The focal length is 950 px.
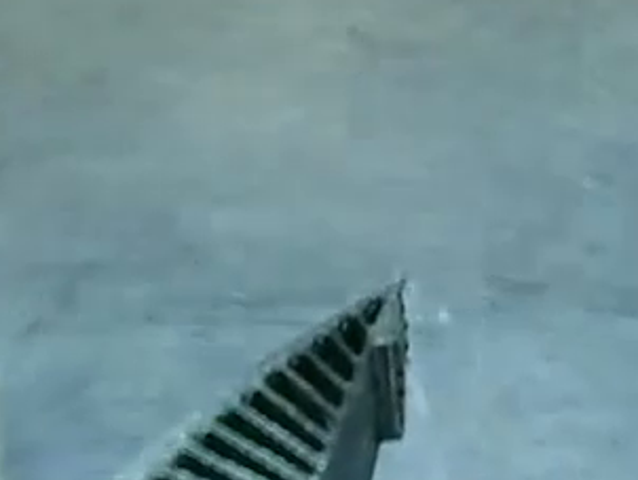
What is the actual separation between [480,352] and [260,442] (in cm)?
17.6

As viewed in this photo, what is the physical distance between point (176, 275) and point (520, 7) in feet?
0.470

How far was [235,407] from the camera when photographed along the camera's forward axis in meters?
0.107

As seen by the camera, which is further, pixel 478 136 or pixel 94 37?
pixel 94 37

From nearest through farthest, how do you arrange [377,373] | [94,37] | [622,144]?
[377,373] < [622,144] < [94,37]

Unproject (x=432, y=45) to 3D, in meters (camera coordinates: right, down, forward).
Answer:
(0.037, -0.065, 0.313)

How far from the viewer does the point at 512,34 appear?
303 mm

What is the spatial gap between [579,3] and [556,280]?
0.309ft

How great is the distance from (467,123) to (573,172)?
3.8cm

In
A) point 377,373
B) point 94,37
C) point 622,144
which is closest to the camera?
point 377,373

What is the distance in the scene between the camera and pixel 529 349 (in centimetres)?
26.6

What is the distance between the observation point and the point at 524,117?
0.292 metres

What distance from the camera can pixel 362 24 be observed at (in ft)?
1.070

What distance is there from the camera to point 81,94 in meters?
0.364

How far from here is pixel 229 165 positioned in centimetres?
33.0

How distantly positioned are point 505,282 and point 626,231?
3.8cm

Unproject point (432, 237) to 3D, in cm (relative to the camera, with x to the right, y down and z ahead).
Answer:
(3.4, 0.0, 29.0)

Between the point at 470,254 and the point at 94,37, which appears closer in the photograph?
the point at 470,254

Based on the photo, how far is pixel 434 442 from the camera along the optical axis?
0.267 m

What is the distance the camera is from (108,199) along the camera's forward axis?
345 mm

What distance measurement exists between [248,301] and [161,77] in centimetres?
9.7

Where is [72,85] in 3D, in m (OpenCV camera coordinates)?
(-0.091, -0.058, 0.367)

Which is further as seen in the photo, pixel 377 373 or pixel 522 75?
pixel 522 75
